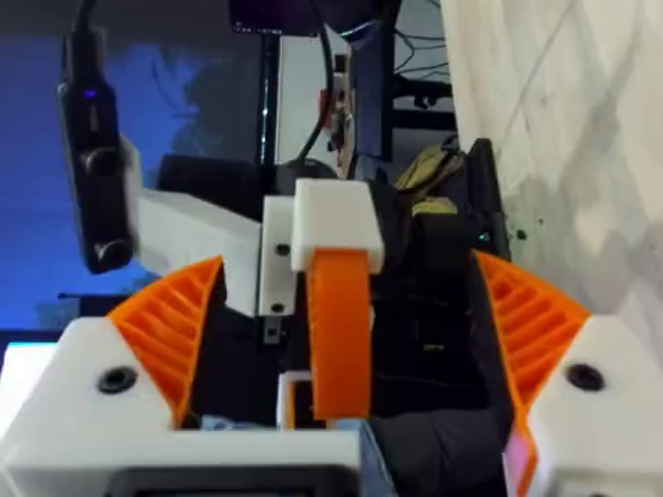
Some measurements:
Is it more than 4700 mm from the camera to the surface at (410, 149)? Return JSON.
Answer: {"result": false}
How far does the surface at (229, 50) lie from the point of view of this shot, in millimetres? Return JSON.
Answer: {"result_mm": 2450}
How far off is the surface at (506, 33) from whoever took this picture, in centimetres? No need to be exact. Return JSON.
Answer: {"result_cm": 43}
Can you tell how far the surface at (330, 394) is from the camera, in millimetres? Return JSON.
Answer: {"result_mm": 178}
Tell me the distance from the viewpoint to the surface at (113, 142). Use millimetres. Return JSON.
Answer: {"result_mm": 288}
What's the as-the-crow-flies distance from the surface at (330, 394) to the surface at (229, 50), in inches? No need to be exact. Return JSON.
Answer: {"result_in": 100}
